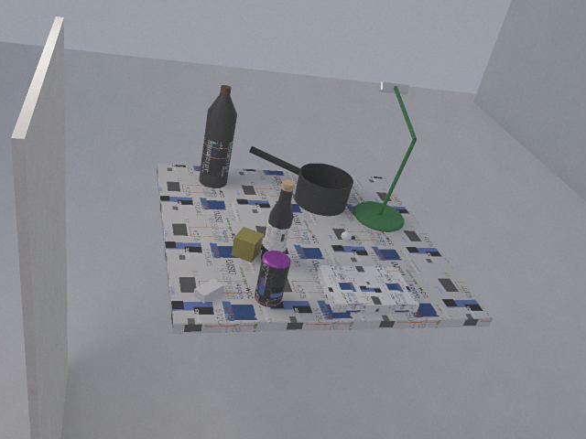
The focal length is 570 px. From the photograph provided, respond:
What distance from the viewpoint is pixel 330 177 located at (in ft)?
6.096

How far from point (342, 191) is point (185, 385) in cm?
110.5

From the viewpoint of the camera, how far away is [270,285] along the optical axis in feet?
4.255

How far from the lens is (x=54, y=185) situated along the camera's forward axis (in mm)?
1437

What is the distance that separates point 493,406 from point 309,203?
1.440m

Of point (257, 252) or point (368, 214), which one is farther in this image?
point (368, 214)

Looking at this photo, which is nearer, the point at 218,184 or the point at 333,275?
the point at 333,275

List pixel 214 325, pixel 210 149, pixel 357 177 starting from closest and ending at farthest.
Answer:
1. pixel 214 325
2. pixel 210 149
3. pixel 357 177

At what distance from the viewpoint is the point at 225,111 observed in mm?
1641

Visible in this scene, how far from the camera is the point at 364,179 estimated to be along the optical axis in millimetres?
2021

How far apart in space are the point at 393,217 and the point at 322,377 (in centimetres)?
98.8

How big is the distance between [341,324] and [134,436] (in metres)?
1.112

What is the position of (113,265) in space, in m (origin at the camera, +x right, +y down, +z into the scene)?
(-0.892, 0.230, 2.828)

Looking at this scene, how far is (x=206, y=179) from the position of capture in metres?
1.748

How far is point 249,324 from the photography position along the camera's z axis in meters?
1.278

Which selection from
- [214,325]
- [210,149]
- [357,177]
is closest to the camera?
[214,325]

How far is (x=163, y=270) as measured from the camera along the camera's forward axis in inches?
113.21

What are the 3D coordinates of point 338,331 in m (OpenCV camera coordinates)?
(0.217, 0.537, 2.746)

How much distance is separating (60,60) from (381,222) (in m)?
1.011

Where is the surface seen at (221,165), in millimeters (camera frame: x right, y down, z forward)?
(-217, -165, 1723)

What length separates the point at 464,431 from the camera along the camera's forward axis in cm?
237.9

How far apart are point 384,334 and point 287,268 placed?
5.382 ft

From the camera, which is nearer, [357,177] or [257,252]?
[257,252]
